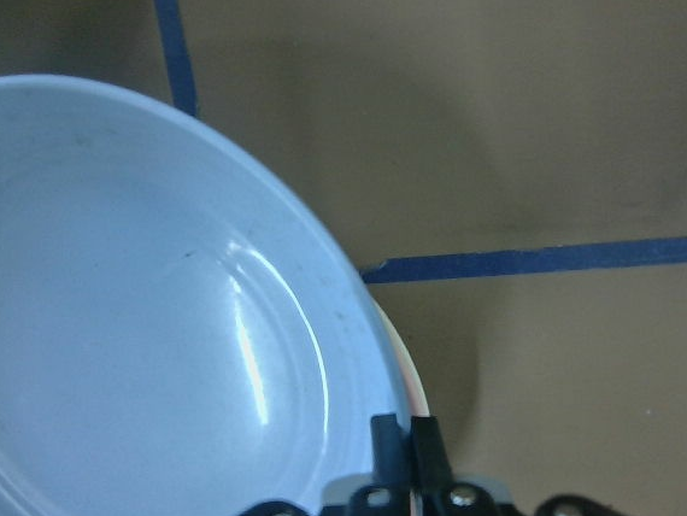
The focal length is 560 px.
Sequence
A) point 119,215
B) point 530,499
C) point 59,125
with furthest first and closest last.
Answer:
1. point 530,499
2. point 119,215
3. point 59,125

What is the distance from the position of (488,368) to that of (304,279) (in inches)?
3.43

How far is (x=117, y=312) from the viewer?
8.24 inches

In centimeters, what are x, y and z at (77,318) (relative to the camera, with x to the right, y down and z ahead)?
(-9.8, 2.2, 21.0)

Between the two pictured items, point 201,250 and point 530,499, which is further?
point 530,499

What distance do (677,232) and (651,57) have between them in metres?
0.06

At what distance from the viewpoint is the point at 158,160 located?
187 mm

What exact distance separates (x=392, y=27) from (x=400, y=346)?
0.11 m

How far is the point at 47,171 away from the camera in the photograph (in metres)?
0.19

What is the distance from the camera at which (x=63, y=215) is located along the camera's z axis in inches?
7.97

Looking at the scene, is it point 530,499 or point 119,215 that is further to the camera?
point 530,499

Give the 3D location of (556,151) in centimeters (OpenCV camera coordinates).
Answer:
(7.6, -3.8, 19.5)

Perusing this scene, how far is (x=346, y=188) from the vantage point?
0.705 feet

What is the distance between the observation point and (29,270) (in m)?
0.21

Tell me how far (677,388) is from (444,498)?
144 millimetres

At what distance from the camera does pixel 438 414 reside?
0.23 meters

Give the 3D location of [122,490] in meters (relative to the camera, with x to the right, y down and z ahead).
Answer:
(-0.084, 0.088, 0.216)

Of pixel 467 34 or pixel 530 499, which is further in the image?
pixel 530 499

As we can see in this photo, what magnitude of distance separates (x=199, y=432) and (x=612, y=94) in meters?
0.19

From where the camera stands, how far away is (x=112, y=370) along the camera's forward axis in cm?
21.3

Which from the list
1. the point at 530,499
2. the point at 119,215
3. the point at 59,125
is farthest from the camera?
the point at 530,499

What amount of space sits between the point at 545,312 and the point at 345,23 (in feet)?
0.43

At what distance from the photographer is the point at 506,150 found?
19.9 centimetres
